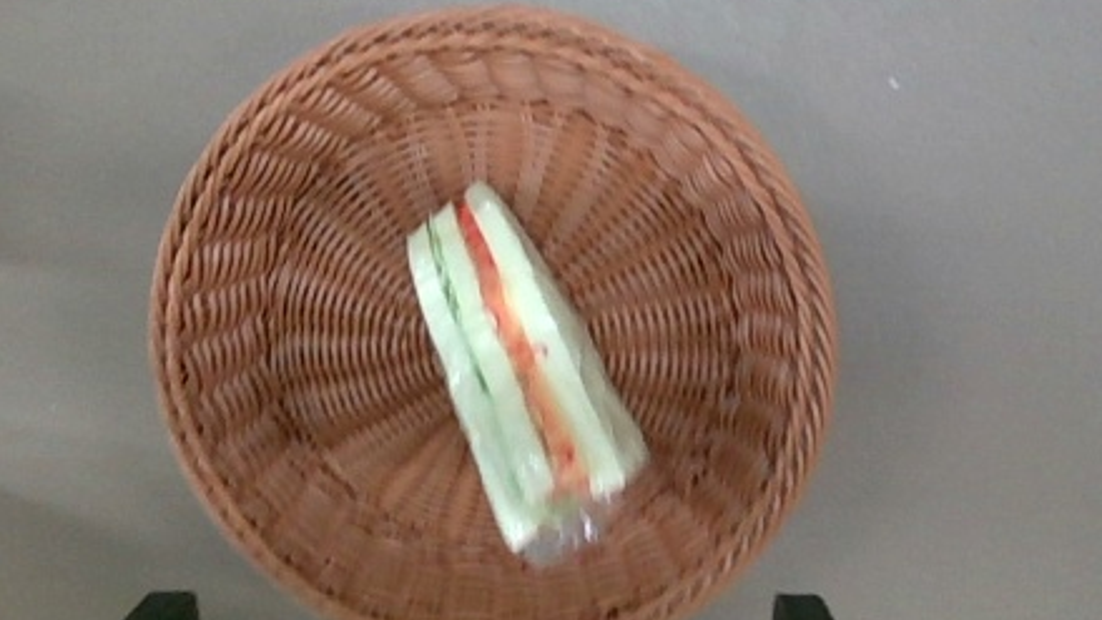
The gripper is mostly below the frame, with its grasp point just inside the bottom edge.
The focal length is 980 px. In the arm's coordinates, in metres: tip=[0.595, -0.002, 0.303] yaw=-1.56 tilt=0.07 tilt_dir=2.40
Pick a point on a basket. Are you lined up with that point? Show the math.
Basket: pixel (259, 435)
Where the gripper would land: (561, 302)
Error right in the image ≈ -0.145 m
Error up in the image ≈ -0.075 m
Image right, in the arm's axes = (cos(yaw), sin(yaw)) = (cos(-1.56), sin(-1.56)) = (0.011, -1.000)
Image up, in the arm's axes = (-sin(yaw), cos(yaw)) = (1.000, 0.011)
Move = error right * image right + error up * image up = -0.145 * (0.011, -1.000) + (-0.075) * (1.000, 0.011) = (-0.077, 0.144) m
Goal = tip + move = (0.595, -0.002) + (-0.077, 0.144) = (0.518, 0.142) m
Distance to move = sqrt((-0.077)^2 + 0.144^2) = 0.163 m
Lined up (within 0.02 m)? 0.163 >= 0.02, so no
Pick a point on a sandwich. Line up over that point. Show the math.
Sandwich: pixel (518, 367)
Where the gripper would land: (561, 302)
Error right in the image ≈ -0.016 m
Error up in the image ≈ -0.021 m
Image right, in the arm's axes = (cos(yaw), sin(yaw)) = (cos(-1.56), sin(-1.56)) = (0.011, -1.000)
Image up, in the arm's axes = (-sin(yaw), cos(yaw)) = (1.000, 0.011)
Move = error right * image right + error up * image up = -0.016 * (0.011, -1.000) + (-0.021) * (1.000, 0.011) = (-0.021, 0.016) m
Goal = tip + move = (0.595, -0.002) + (-0.021, 0.016) = (0.574, 0.014) m
Distance to move = sqrt((-0.021)^2 + 0.016^2) = 0.026 m
Lined up before moving (within 0.02 m)? 0.026 >= 0.02, so no
